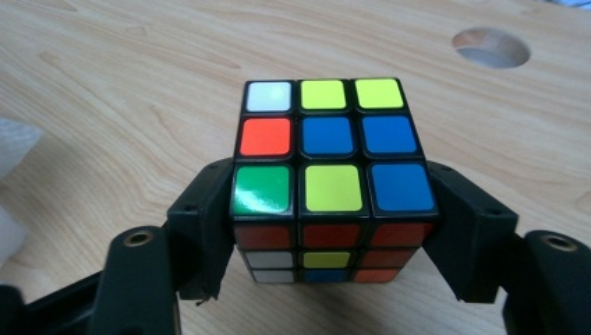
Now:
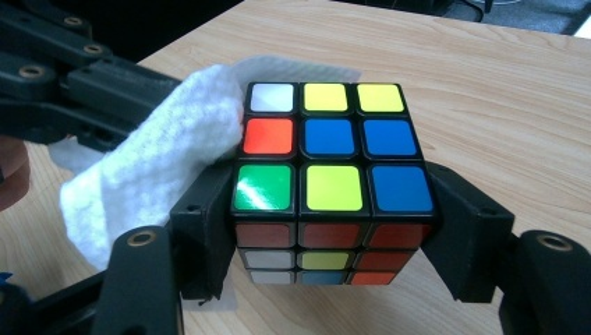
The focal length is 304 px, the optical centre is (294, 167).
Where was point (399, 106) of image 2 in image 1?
moved
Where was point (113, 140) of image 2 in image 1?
moved
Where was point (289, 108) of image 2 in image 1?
moved
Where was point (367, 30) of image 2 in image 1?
out of view
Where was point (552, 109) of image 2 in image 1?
[359, 30]
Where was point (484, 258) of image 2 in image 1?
on the gripper
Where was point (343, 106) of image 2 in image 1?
moved
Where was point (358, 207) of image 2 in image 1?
moved
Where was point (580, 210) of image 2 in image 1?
hidden
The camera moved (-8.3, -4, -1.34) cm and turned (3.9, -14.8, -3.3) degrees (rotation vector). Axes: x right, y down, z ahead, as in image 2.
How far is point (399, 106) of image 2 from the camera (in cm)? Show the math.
Match in image 1: it moved, so can't triangulate
Estimated depth ≈ 9.0 cm
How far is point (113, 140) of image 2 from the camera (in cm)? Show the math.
Match in image 1: it moved, so can't triangulate
Estimated depth ≈ 8.7 cm
